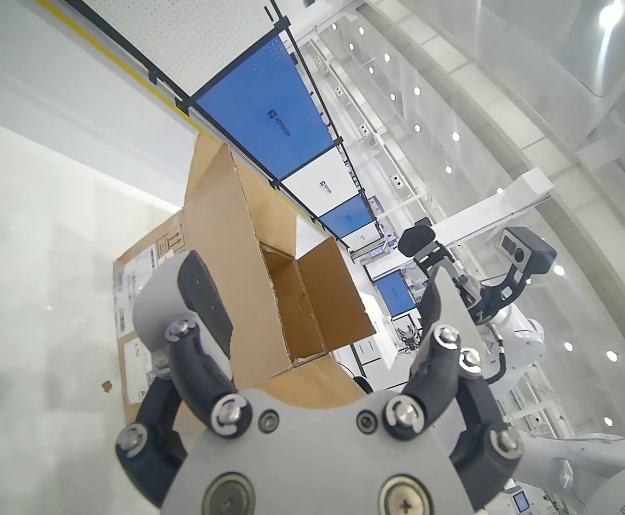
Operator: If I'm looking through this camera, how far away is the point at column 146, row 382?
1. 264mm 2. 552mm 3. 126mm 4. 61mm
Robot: 1
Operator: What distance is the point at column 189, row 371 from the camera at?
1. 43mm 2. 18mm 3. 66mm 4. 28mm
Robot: 3
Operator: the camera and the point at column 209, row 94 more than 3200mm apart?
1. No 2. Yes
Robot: 1
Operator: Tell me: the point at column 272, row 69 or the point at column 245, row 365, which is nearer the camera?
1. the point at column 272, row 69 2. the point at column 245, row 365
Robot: 2
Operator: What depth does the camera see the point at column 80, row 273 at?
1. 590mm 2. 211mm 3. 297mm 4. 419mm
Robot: 3
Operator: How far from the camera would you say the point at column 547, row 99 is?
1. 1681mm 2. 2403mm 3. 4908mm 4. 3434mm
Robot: 4
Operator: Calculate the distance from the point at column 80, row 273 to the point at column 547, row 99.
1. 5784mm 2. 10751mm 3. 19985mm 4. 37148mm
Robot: 1
